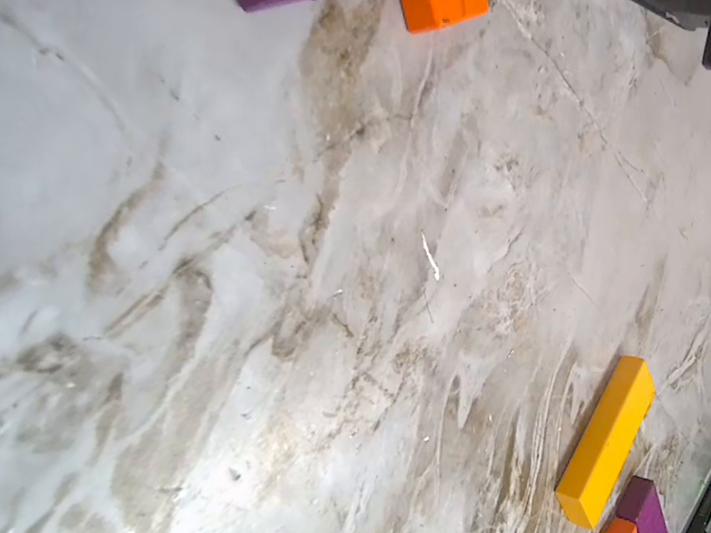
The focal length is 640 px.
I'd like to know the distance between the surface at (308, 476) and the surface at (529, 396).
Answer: Looks like 12.5 cm.
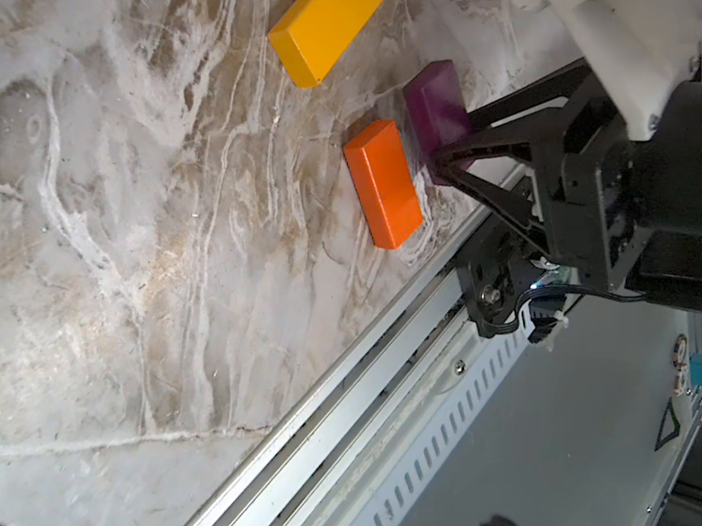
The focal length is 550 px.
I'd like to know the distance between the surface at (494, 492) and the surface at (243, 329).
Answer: Looks like 29.8 cm.
